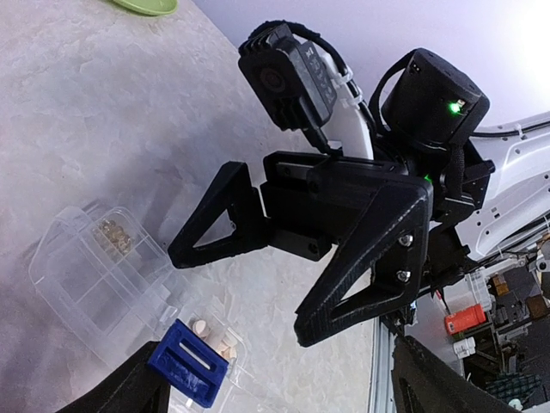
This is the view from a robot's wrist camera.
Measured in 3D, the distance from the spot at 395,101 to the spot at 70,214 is 0.225 m.
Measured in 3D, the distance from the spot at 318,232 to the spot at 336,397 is 0.178 m.
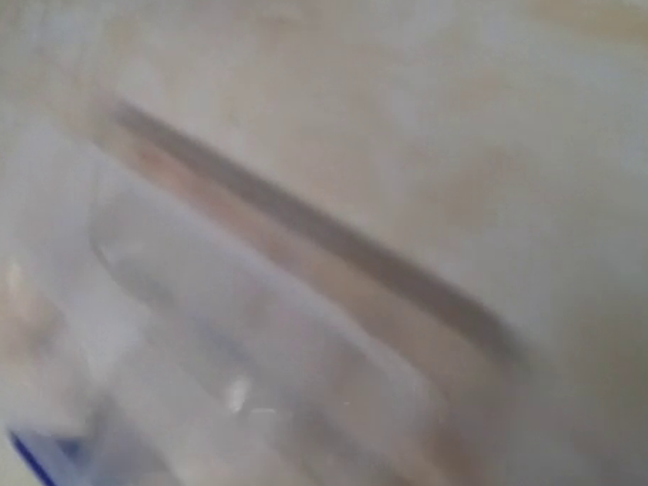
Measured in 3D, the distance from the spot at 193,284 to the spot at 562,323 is 0.083 m.
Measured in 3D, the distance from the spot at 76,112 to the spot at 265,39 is 0.067 m.
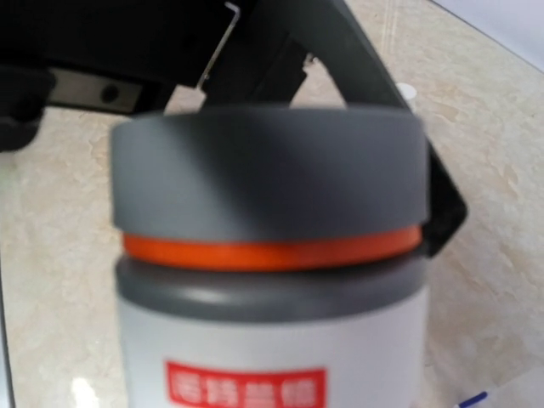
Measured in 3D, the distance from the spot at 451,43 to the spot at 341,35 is 0.592 m.
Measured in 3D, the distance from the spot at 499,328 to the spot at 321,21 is 0.311 m.
